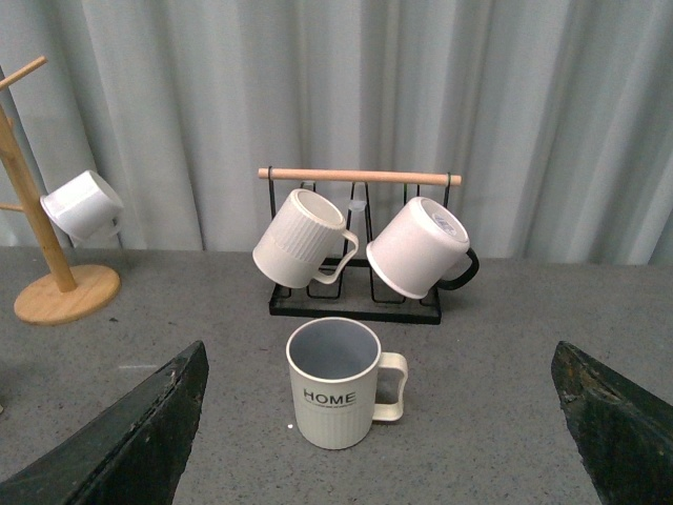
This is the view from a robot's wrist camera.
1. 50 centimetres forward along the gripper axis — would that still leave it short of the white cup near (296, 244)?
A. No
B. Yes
A
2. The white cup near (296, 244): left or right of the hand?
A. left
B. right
A
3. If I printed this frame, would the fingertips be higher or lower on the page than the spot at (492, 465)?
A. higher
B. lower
A
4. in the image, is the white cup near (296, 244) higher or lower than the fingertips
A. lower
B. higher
B
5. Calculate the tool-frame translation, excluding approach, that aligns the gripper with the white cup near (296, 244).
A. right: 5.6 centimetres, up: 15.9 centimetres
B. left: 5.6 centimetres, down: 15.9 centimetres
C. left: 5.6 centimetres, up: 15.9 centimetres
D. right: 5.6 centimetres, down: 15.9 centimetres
B
